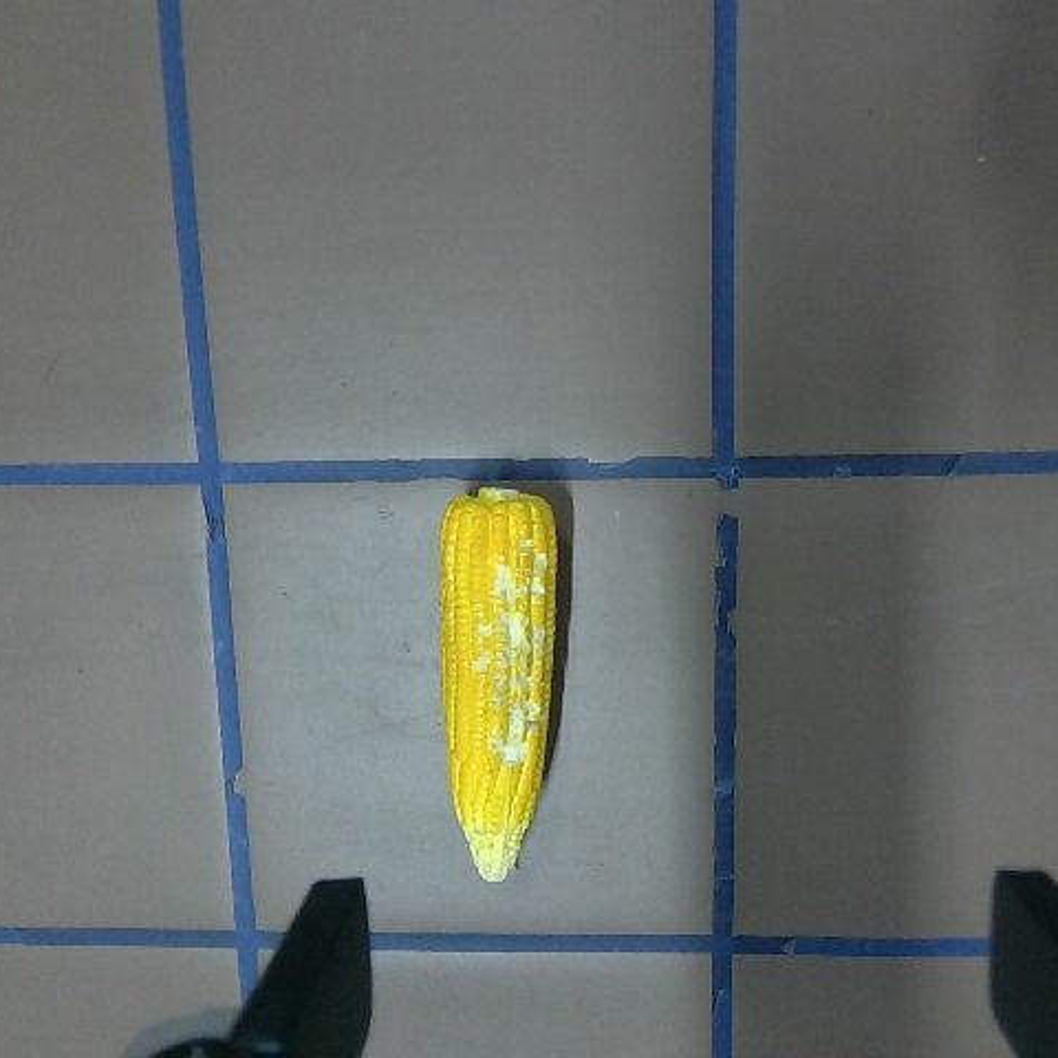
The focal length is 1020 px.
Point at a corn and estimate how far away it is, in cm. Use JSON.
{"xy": [501, 534], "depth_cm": 43.1}
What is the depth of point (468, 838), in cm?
46.6
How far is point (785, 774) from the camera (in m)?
0.492
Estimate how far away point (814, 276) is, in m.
0.450
